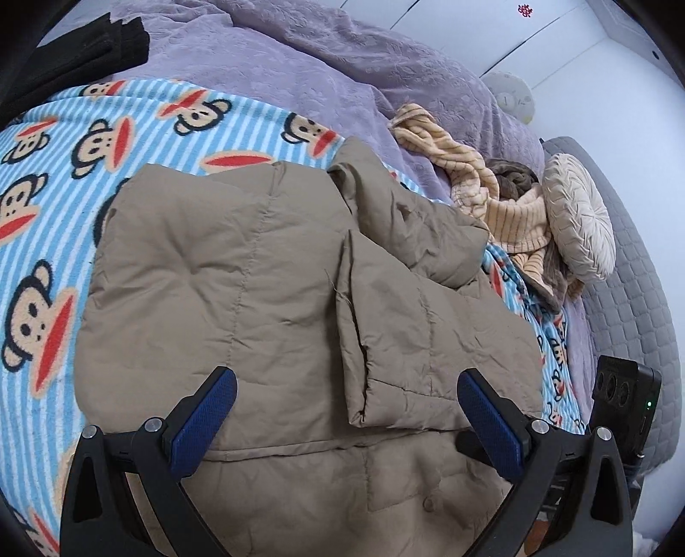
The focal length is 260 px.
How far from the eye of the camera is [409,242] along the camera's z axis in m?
0.255

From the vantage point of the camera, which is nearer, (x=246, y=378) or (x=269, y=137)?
(x=246, y=378)

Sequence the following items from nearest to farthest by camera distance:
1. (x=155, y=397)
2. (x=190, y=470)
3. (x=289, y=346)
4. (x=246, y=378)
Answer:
(x=190, y=470) < (x=155, y=397) < (x=246, y=378) < (x=289, y=346)

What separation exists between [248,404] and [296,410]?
2.9cm

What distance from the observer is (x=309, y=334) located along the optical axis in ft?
0.548

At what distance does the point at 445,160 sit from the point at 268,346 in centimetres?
50.4

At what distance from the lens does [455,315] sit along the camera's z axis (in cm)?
24.8

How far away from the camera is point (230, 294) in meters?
0.142

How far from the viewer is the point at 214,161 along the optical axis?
0.676 feet

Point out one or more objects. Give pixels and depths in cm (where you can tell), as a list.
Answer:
- purple quilt (342,73): 48.2 cm
- tan quilted puffer jacket (266,275): 15.7 cm
- cream striped garment (491,200): 47.7 cm
- blue-striped blanket (38,240)

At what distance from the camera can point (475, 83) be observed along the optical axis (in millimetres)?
461

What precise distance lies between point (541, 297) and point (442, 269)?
0.395 m

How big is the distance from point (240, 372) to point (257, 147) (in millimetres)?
226

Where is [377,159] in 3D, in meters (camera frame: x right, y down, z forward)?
(0.035, -0.144, 0.259)

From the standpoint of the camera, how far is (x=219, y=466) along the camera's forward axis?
110mm

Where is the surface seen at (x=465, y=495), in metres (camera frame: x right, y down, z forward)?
(0.121, 0.204, 0.186)

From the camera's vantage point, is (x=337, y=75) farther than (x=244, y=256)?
Yes

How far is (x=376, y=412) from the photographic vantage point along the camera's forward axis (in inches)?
5.53
